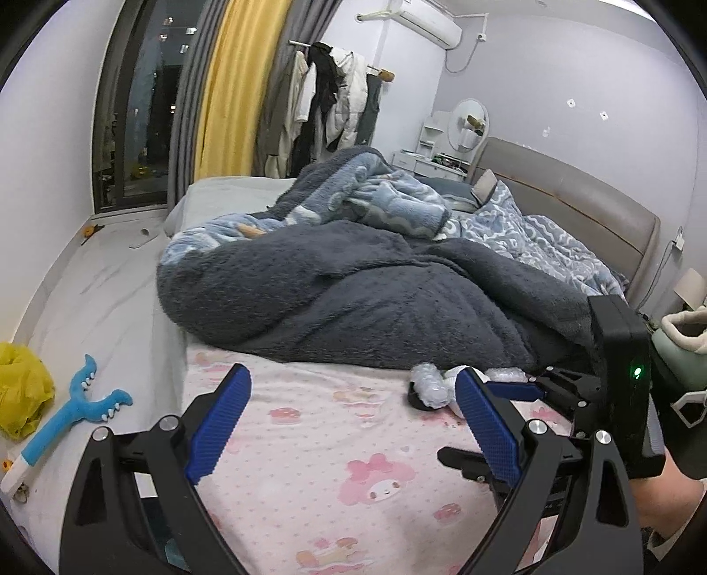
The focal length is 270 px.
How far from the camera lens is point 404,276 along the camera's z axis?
1.264 ft

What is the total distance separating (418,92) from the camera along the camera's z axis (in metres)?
2.035

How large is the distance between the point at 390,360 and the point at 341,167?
0.423 m

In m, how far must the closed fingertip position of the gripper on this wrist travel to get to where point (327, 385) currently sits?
0.171

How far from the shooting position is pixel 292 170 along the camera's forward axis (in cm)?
171.8

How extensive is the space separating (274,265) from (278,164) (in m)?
1.627

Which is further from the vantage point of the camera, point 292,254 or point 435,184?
point 435,184

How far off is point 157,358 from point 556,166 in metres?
2.467

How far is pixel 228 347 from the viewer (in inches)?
11.48

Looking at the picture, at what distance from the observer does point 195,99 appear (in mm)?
1175

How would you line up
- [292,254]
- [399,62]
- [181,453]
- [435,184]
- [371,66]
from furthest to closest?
1. [399,62]
2. [371,66]
3. [435,184]
4. [292,254]
5. [181,453]

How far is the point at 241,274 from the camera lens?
10.50 inches

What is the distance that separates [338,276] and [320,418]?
17.6cm

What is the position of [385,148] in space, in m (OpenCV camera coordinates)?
(0.304, -1.338, 2.246)

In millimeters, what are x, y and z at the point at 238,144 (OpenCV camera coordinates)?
(-779, -1022, 1547)

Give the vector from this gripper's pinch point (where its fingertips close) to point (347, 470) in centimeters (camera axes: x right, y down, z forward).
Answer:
(-0.4, 12.1, 7.3)

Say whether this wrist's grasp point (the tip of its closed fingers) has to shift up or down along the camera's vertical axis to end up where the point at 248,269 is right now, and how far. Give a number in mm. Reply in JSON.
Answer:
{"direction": "up", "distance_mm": 61}

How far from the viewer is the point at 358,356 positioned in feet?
1.024

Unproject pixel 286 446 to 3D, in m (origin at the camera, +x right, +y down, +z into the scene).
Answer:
(-0.060, 0.139, 0.214)

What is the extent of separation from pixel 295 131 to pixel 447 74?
1776 millimetres

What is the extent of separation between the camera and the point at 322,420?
0.246 m

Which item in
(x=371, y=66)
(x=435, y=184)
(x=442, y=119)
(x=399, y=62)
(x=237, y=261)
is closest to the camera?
(x=237, y=261)

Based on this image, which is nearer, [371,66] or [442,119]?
[371,66]

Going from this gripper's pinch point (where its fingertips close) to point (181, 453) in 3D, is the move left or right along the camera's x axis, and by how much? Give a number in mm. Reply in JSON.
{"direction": "left", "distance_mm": 53}

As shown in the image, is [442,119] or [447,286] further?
[442,119]

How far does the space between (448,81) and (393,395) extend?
290.2 centimetres

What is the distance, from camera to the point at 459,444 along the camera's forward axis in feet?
0.813
